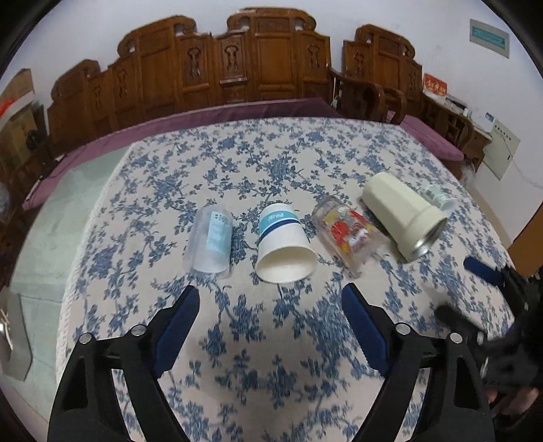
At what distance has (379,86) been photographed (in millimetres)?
606

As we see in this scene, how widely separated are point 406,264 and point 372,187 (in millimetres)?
132

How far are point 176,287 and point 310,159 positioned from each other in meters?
0.361

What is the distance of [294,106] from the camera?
0.974 metres

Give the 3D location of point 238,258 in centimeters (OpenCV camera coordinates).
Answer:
(-4.4, 3.7, 27.7)

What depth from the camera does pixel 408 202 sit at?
24.3 cm

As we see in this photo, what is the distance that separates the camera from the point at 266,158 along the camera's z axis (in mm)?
431

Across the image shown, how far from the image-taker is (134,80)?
0.812 meters

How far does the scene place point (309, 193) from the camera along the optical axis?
361 millimetres

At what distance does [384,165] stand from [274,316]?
1.401 feet

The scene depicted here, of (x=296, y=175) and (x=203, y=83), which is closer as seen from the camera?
(x=296, y=175)

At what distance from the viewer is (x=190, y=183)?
381mm

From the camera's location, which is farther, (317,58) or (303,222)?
(317,58)

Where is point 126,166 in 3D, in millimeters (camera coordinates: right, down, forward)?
(-384, -171, 439)

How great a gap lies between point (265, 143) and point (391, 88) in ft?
2.345

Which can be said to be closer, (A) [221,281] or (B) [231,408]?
(B) [231,408]

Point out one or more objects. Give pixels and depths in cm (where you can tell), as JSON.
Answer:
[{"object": "floral tablecloth", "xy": [271, 340], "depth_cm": 21.0}, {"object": "green floor", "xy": [51, 238]}, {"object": "blue band", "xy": [279, 224]}, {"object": "clear plastic cup", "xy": [210, 242]}, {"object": "cream metal-lined tumbler", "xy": [401, 214], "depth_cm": 24.7}, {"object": "carved wooden bench", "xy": [237, 68], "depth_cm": 91.4}]

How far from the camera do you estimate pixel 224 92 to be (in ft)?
3.251
